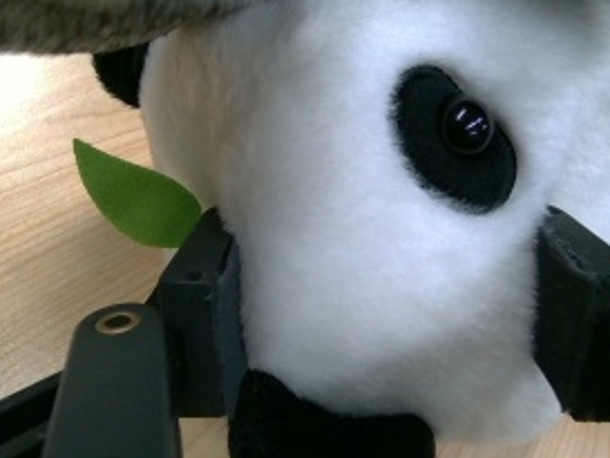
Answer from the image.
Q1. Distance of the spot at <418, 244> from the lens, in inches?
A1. 3 in

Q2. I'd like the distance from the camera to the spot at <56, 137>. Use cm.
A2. 17 cm

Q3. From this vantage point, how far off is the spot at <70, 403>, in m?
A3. 0.06 m

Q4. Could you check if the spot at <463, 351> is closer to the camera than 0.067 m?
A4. no

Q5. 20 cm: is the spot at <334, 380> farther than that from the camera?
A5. no

